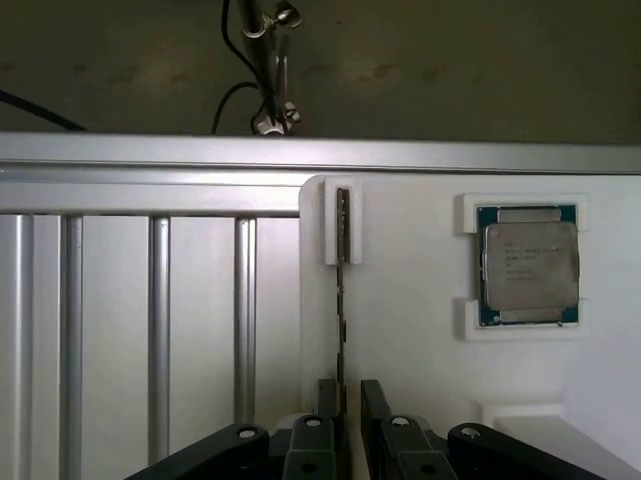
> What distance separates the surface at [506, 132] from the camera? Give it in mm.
1084 millimetres
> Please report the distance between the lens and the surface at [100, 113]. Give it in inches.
40.4 inches
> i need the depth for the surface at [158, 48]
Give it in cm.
104.3 centimetres
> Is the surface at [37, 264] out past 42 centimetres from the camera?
no
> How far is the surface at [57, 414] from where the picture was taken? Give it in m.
0.179 metres
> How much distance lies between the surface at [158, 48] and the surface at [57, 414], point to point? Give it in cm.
109.9 centimetres
